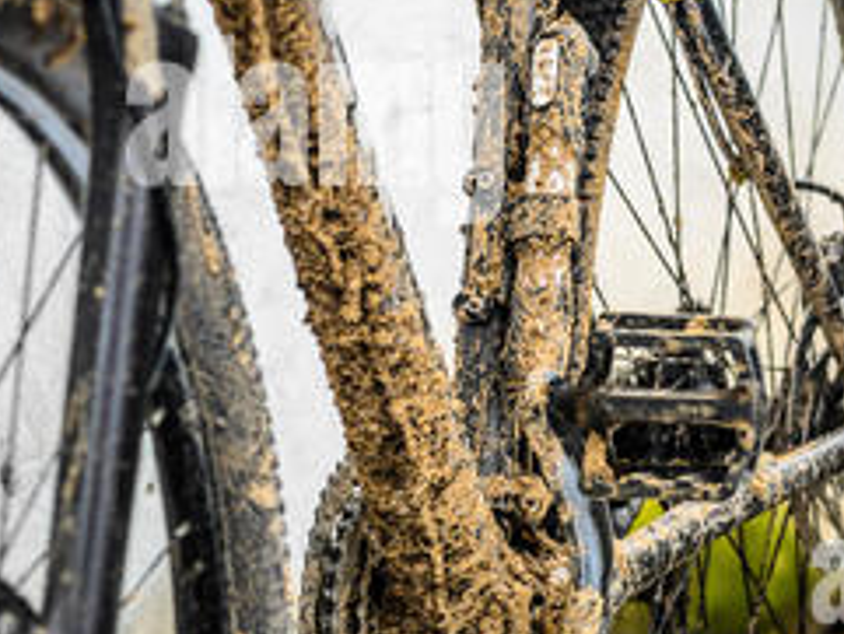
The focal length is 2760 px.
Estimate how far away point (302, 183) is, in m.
1.470
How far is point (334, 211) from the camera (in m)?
1.476
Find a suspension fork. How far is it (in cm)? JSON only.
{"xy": [120, 194], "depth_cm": 127.7}
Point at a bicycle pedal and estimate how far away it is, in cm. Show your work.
Position in the image: (663, 408)
Endpoints: (569, 453), (758, 362)
Apparent size = √((758 − 569)² + (453 − 362)²) = 210 px
Physical size ≈ 12.8 cm
Depth = focal length × physical size ÷ apparent size = 2760 × 12.8 ÷ 210 = 168.2 cm
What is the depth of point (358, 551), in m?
1.596
